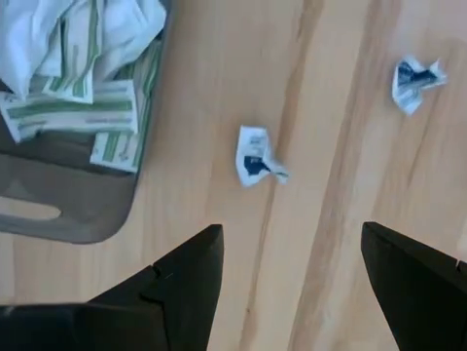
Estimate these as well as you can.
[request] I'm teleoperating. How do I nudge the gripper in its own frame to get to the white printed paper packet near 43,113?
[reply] left by 14.9 cm; up by 2.6 cm; forward by 10.3 cm
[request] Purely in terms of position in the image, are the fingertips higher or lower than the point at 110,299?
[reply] higher
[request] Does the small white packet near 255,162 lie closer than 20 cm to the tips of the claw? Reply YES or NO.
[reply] YES
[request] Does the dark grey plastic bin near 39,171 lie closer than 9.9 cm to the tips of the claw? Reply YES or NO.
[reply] NO
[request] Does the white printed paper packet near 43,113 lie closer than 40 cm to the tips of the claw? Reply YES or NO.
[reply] YES
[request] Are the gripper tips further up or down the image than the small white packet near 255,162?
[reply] down
